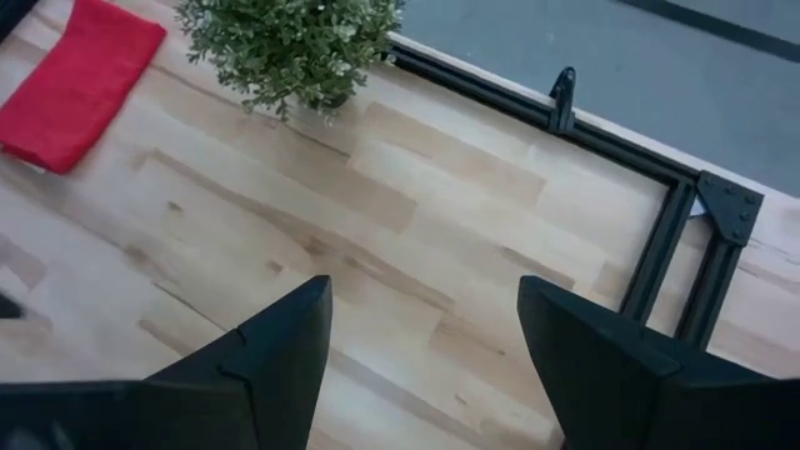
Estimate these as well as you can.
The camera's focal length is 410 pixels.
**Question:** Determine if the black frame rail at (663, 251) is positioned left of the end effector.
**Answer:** No

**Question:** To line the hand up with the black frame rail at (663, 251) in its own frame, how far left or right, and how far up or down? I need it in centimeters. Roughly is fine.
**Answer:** The in-plane displacement from the gripper axis to the black frame rail at (663, 251) amounts to 25 cm to the right and 11 cm down.

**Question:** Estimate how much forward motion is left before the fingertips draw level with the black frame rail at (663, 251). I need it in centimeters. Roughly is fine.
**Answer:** Along the tool axis, the black frame rail at (663, 251) sits beyond the tool tip by 27 cm.

